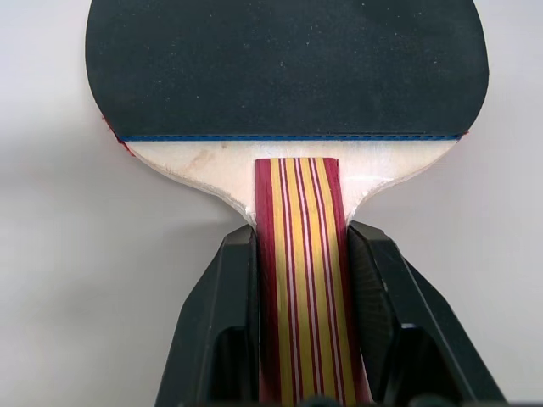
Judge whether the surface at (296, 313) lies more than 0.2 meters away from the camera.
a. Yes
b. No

b

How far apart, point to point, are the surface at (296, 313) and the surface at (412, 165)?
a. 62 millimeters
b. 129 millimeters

a

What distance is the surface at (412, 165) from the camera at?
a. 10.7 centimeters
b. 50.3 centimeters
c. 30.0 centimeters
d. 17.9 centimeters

a

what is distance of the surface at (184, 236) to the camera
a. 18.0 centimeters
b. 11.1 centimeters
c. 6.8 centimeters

b

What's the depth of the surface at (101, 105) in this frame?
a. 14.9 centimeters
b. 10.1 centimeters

b

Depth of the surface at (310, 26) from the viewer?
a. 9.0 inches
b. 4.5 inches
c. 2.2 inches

b

